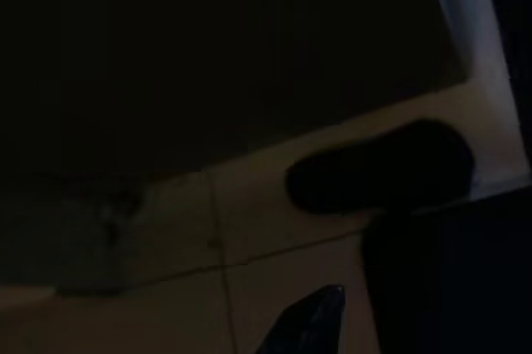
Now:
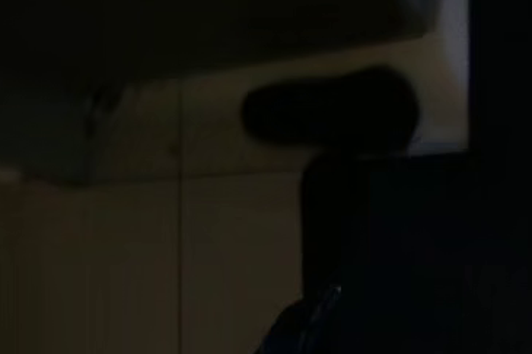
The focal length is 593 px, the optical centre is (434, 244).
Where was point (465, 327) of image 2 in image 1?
out of view
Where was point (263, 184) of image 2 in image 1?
[318, 258]
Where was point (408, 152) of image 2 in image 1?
[470, 197]
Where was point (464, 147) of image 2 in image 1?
[526, 182]
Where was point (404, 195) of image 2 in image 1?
[473, 242]
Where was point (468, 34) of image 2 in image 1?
[508, 72]
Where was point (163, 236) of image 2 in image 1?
[214, 333]
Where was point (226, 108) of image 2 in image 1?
[264, 188]
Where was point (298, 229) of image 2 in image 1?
[364, 298]
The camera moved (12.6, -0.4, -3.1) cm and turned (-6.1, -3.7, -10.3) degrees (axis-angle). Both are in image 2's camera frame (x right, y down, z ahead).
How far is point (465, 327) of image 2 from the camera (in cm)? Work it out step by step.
Match in image 1: out of view, so can't triangulate
Depth ≈ 65.6 cm
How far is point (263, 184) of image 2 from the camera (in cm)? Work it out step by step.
Match in image 1: (318, 258)
Lens distortion: small
Without the rotation = (318, 258) rotated by (6.1, 3.7, 10.3) degrees = (362, 178)
Parallax in x = 362 - 263 = 99 px
Pixels from centre = 362 - 434 = -72 px
Depth = (focal length × move right - pixels from centre × move ahead) / parallax = (593 × 12.6 - (-72) × (-3.1)) / 99 = (7471.8 - 223.2) / 99 = 7248.6 / 99 = 73.2 cm
